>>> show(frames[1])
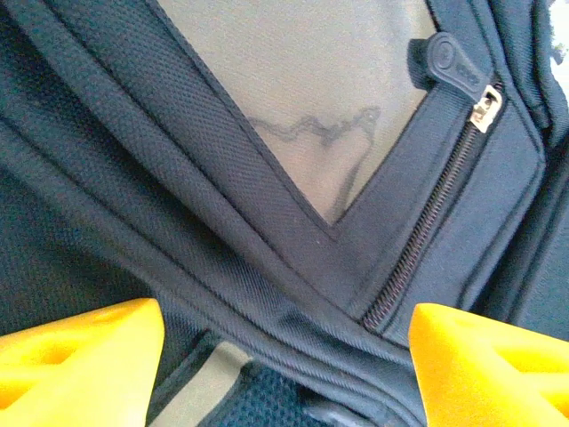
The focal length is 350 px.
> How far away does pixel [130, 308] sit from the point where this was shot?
Roughly 8.5 cm from the viewpoint.
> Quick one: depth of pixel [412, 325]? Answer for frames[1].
9.4 cm or so.
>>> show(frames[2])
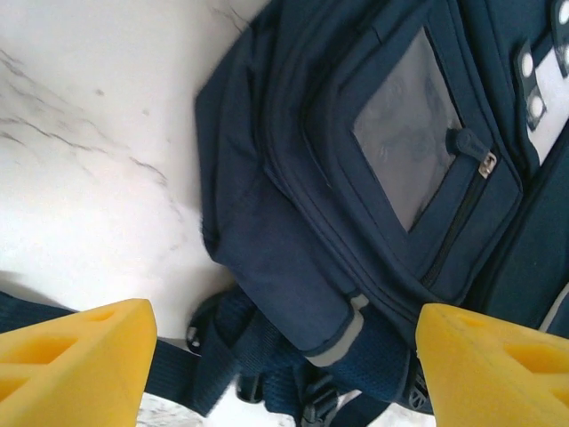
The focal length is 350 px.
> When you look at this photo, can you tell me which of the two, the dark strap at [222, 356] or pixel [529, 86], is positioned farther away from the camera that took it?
Farther: pixel [529, 86]
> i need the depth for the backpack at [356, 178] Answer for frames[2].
The camera is 15.3 cm from the backpack at [356, 178].
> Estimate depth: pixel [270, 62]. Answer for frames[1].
That's 10.9 cm.
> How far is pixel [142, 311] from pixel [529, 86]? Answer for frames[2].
Approximately 28.2 cm.
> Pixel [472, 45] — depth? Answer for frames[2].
21.4 cm, roughly.
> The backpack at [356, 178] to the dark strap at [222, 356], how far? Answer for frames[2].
Just about 9.9 cm.
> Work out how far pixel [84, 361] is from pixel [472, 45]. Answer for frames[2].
Best guess: 25.3 cm.
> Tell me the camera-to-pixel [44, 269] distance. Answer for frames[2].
13.2 cm.
